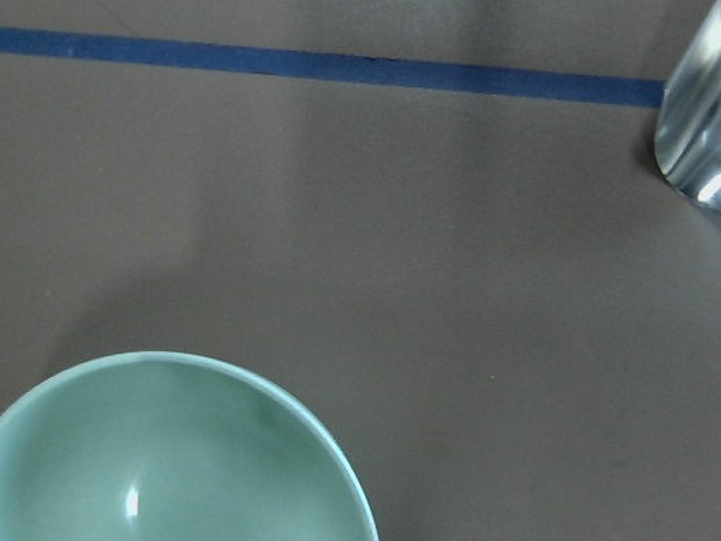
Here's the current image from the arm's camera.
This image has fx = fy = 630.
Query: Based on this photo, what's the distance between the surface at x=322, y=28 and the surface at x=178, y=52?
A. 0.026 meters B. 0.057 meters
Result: B
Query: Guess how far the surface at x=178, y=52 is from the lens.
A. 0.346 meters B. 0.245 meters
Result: B
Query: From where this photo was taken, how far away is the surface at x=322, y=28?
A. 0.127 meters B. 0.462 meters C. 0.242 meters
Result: C
